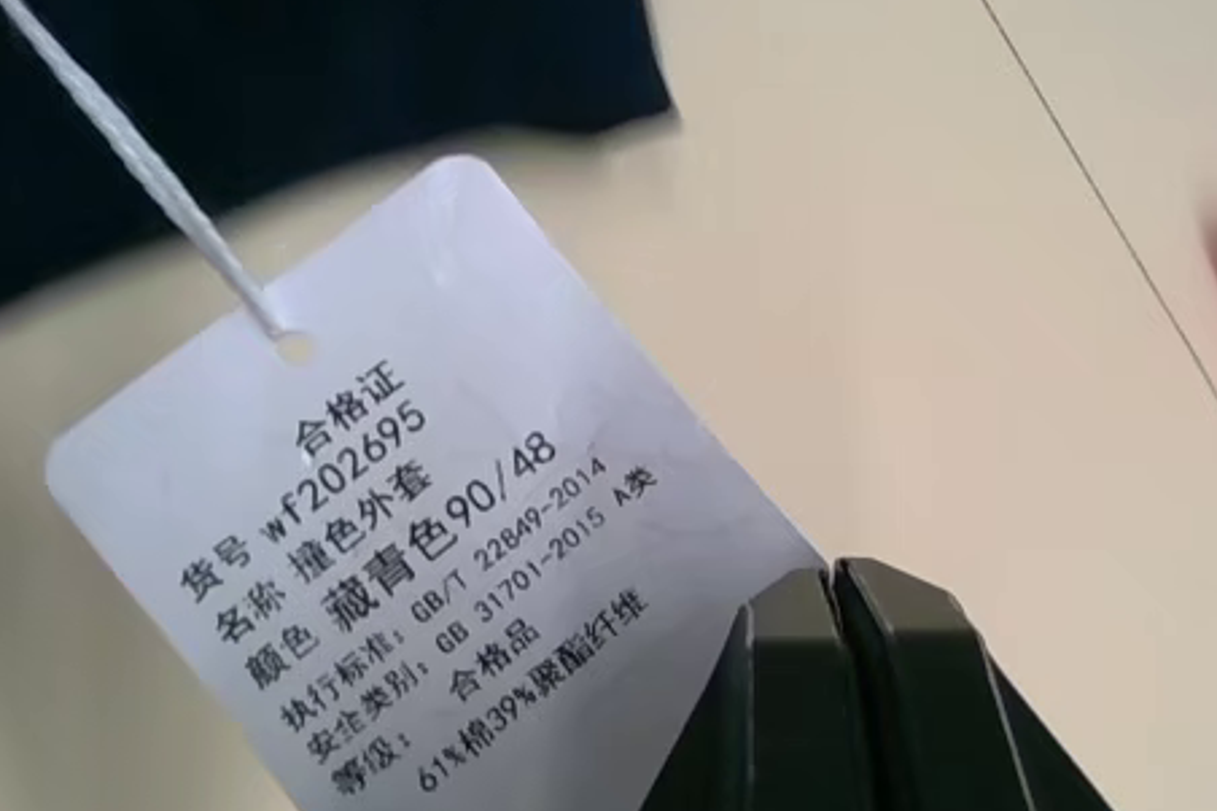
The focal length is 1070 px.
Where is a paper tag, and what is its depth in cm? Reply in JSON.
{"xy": [456, 553], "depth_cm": 10.0}
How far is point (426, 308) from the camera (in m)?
0.104
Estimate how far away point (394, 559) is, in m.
0.099
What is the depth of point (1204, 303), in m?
0.403
